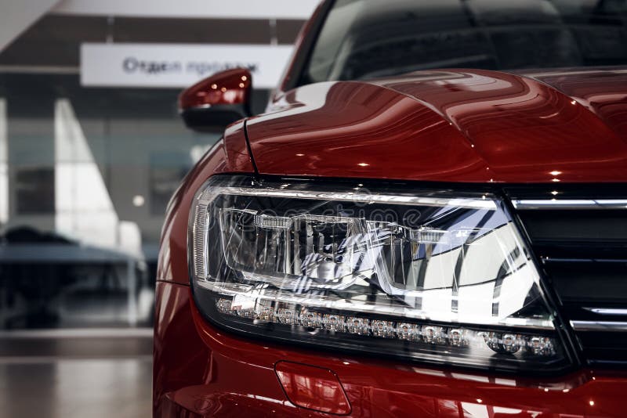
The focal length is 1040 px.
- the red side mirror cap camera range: 2.4 m
